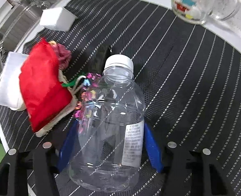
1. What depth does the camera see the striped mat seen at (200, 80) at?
0.141 meters
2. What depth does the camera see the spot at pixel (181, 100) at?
0.142 meters
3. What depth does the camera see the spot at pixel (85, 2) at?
0.231 meters
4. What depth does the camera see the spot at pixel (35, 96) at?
0.136 meters
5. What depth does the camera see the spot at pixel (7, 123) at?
0.204 meters
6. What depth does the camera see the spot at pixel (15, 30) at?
0.401 meters
